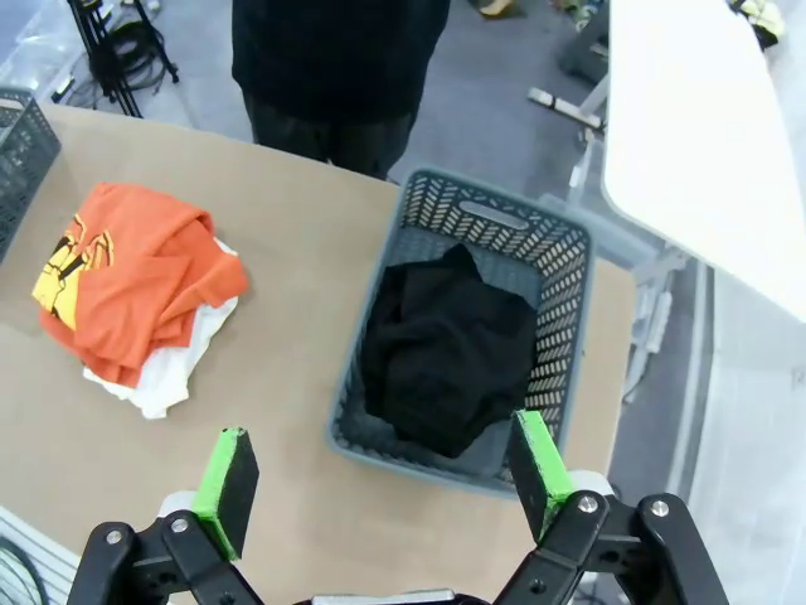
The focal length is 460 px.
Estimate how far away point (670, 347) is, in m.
1.583
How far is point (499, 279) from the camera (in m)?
0.575
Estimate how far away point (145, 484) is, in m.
0.453
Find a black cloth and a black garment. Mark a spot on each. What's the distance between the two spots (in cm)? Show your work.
Black cloth: pixel (448, 340), depth ≈ 40.4 cm
Black garment: pixel (345, 62), depth ≈ 59.2 cm
Offset in the image plane ≈ 40.8 cm
Depth offset = 59.2 − 40.4 = 18.8 cm
Total distance = √(offset in the image plane² + depth offset²) = √(40.8² + 18.8²) = 44.9 cm
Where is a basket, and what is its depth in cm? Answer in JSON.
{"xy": [533, 252], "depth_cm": 55.7}
